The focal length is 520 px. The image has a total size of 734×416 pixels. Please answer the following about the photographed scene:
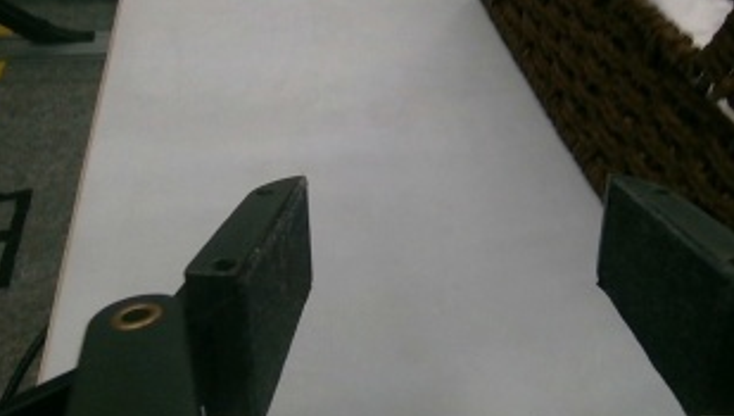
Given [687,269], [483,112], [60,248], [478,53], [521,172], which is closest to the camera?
[687,269]

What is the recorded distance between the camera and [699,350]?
0.07m

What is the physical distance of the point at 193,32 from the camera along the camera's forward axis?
266 millimetres

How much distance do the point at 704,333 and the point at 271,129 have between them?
18.8 centimetres

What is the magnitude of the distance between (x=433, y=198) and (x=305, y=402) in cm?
9.3

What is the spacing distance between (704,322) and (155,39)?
26.4cm

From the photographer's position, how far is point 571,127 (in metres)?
0.23

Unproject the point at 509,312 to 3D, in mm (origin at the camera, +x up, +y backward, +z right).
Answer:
(-37, -181, 51)

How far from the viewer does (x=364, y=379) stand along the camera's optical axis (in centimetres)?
16.4

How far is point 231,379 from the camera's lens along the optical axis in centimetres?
7.4

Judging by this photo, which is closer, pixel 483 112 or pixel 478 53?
pixel 483 112

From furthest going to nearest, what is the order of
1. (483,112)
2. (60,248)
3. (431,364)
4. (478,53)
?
(60,248) → (478,53) → (483,112) → (431,364)

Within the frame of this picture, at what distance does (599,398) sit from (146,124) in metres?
0.20

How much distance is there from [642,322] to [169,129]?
0.20 metres

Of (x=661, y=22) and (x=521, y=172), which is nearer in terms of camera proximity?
(x=661, y=22)

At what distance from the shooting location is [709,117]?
157mm

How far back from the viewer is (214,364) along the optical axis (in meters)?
0.07

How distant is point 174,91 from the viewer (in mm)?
238

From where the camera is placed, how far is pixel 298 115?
23.4 centimetres

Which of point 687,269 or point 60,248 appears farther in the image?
point 60,248

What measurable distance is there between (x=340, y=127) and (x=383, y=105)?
0.03 meters

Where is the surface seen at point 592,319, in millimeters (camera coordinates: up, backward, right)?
(-40, -181, 81)

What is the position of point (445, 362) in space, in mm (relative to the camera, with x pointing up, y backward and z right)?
(-50, -169, 26)
